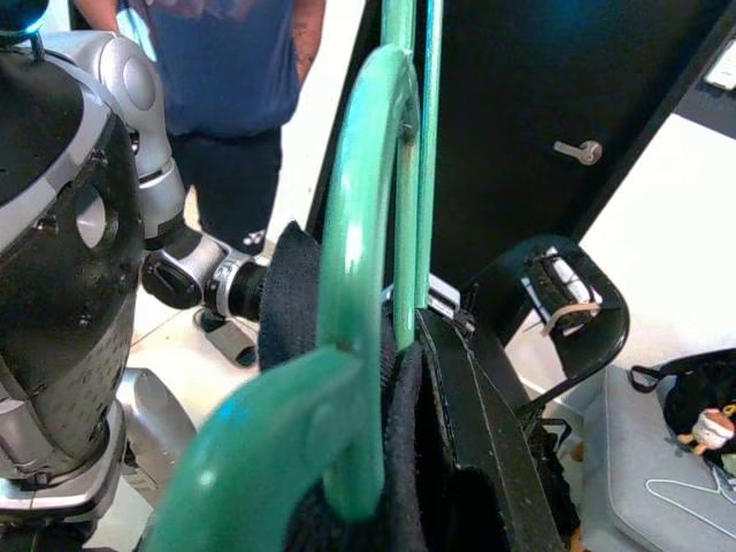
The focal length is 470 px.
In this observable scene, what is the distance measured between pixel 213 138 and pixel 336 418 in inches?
40.18

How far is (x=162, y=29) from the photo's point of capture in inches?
34.37

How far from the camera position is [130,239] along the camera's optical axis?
319 millimetres

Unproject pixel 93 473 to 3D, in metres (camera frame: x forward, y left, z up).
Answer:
(0.413, 0.242, -0.181)

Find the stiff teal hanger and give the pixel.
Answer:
[368,230]

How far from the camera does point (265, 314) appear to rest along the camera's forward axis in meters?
0.081

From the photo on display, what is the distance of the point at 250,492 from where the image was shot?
0.053 m

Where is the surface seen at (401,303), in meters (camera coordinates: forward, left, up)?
(0.101, -0.008, -0.007)

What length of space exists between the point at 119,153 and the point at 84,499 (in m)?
0.304

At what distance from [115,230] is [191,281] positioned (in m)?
0.146

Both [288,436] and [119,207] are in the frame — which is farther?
[119,207]

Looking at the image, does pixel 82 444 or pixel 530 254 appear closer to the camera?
pixel 82 444

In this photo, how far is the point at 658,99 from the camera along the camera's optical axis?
1.063 meters

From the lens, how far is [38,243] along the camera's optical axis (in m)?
0.239

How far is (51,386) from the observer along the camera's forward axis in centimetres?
28.7

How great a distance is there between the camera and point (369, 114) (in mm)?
67

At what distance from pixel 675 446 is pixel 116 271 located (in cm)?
136.5

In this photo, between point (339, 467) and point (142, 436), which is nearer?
point (339, 467)
